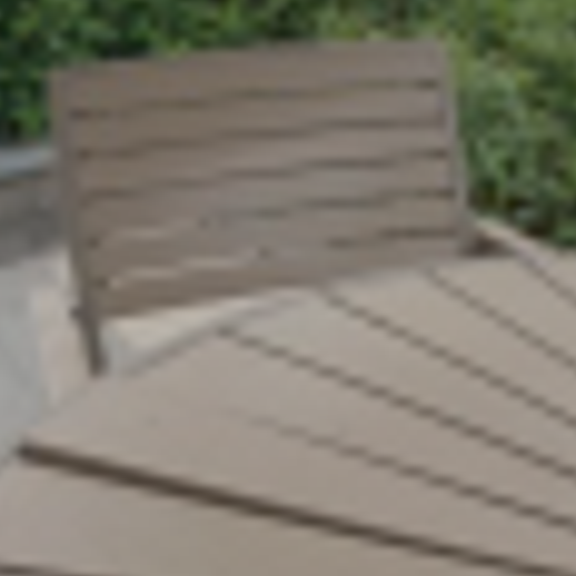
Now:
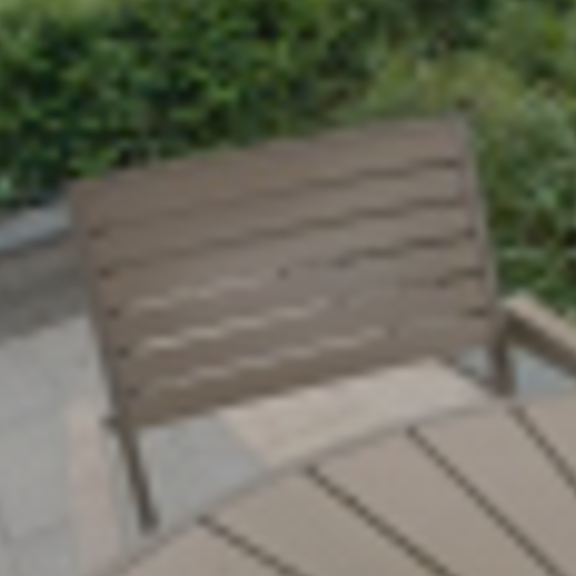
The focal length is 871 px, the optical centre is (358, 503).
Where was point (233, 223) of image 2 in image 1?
[213, 121]
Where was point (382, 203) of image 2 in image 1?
[360, 115]
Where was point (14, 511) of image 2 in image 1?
out of view
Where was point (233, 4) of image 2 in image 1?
out of view
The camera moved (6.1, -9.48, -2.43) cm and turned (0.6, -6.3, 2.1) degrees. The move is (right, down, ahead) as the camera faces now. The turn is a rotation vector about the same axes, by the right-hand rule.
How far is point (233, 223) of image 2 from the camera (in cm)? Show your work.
Same point in image 1: (213, 121)
Lens distortion: too large to triangulate
Depth by eye: about 92.1 cm
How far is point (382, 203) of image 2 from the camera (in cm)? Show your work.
Same point in image 1: (360, 115)
Lens distortion: too large to triangulate
Depth by eye: about 95.7 cm
